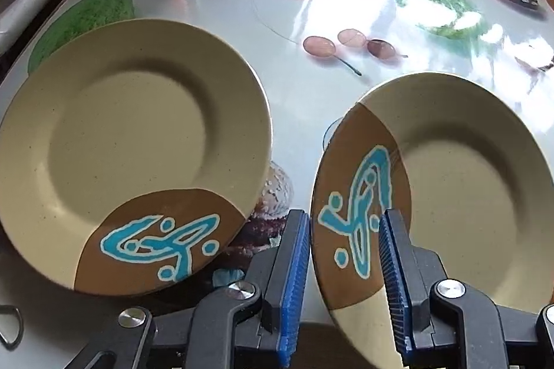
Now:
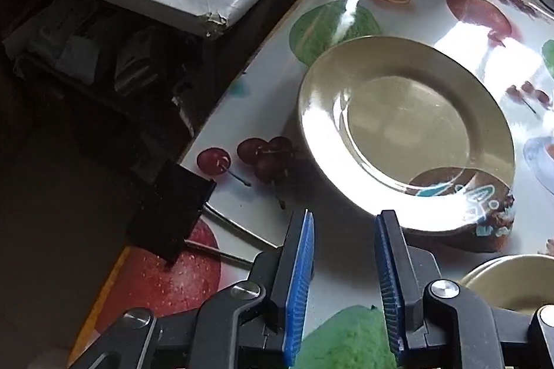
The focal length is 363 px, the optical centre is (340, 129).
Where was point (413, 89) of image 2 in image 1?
[139, 84]
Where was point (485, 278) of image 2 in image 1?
hidden
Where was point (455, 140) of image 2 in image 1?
[184, 148]
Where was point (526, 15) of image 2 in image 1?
out of view
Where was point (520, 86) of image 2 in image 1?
[337, 37]
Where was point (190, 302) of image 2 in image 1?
out of view
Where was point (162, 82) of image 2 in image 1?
hidden
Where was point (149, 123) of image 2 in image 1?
hidden
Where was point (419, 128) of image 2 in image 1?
[133, 139]
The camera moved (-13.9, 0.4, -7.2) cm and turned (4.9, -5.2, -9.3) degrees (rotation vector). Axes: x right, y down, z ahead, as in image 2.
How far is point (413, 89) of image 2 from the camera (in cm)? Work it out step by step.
In image 1: (139, 84)
Lens distortion: too large to triangulate
Depth ≈ 25.4 cm
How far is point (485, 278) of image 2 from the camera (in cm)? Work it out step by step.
In image 1: hidden, so can't triangulate
Depth ≈ 18.0 cm
